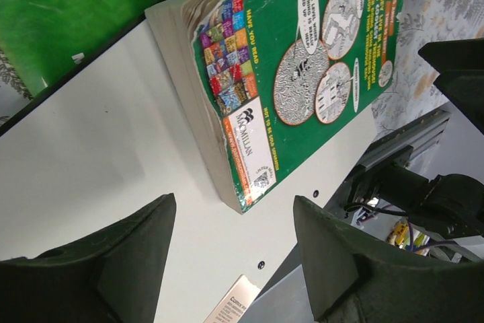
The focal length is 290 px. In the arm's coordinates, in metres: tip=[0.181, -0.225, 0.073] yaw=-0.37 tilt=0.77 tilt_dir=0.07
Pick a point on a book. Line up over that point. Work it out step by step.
Book: pixel (280, 65)
Spot straight below the gripper: (185, 165)
Offset right in the picture: about 0.055 m
Offset up in the picture: about 0.055 m
Picture right, in the arm's axes = (cos(yaw), sin(yaw)) = (cos(-0.37), sin(-0.37)) = (0.932, -0.362)
Picture up, in the arm's axes = (-sin(yaw), cos(yaw)) = (0.362, 0.932)
Move = offset right * picture right + offset up * picture up = 0.055 * (0.932, -0.362) + 0.055 * (0.362, 0.932) = (0.071, 0.031) m
Target = tip + move = (0.181, -0.225) + (0.071, 0.031) = (0.252, -0.194) m
Distance to move = sqrt(0.071^2 + 0.031^2) = 0.077 m
Lined up already (within 0.02 m)? 0.077 >= 0.02, so no
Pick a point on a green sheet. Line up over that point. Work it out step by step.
Green sheet: pixel (44, 30)
Spot straight below the gripper: (185, 165)
Offset right in the picture: about -0.049 m
Offset up in the picture: about 0.079 m
Picture right, in the arm's axes = (cos(yaw), sin(yaw)) = (cos(-0.37), sin(-0.37)) = (0.932, -0.362)
Picture up, in the arm's axes = (-sin(yaw), cos(yaw)) = (0.362, 0.932)
Move = offset right * picture right + offset up * picture up = -0.049 * (0.932, -0.362) + 0.079 * (0.362, 0.932) = (-0.017, 0.091) m
Target = tip + move = (0.181, -0.225) + (-0.017, 0.091) = (0.164, -0.134) m
Distance to move = sqrt((-0.017)^2 + 0.091^2) = 0.093 m
Lined up already (within 0.02 m)? 0.093 >= 0.02, so no
